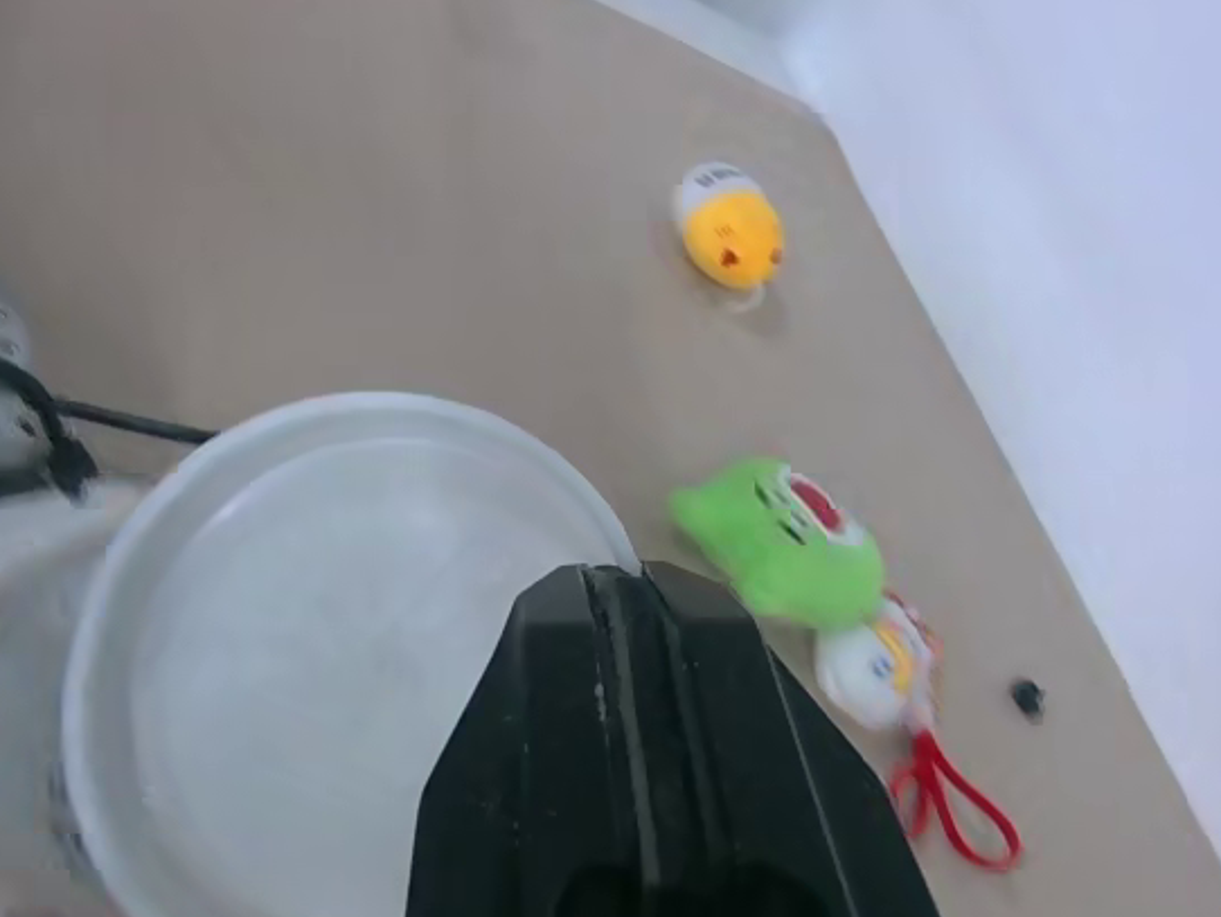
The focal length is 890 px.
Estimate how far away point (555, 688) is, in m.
0.068
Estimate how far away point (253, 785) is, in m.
0.104
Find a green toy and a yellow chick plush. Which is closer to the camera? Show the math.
Green toy: pixel (800, 564), depth ~ 40.6 cm
Yellow chick plush: pixel (731, 228), depth ~ 55.0 cm
Comparison: 40.6 < 55.0
Answer: green toy
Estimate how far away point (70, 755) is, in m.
0.093
